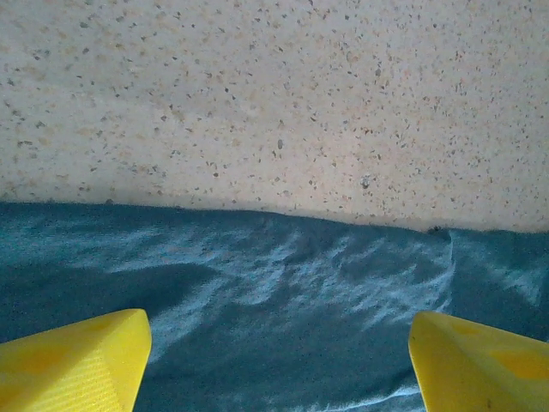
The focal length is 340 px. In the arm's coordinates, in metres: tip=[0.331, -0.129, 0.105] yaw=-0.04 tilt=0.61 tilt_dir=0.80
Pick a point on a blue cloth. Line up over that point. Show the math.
Blue cloth: pixel (277, 312)
Going straight down, the gripper lands at: (208, 267)
Offset right in the image ≈ 0.040 m
Offset up in the image ≈ -0.031 m
Image right, in the arm's axes = (cos(yaw), sin(yaw)) = (cos(-0.04), sin(-0.04)) = (0.999, -0.040)
Image up, in the arm's axes = (-sin(yaw), cos(yaw)) = (0.040, 0.999)
Move = offset right · image right + offset up · image up = 0.040 · (0.999, -0.040) + (-0.031) · (0.040, 0.999) = (0.039, -0.033) m
Goal = tip + move = (0.331, -0.129) + (0.039, -0.033) = (0.370, -0.162) m
Distance to move = √(0.039² + (-0.033)²) = 0.051 m
Lined up before moving (within 0.02 m)? 0.051 ≥ 0.02, so no
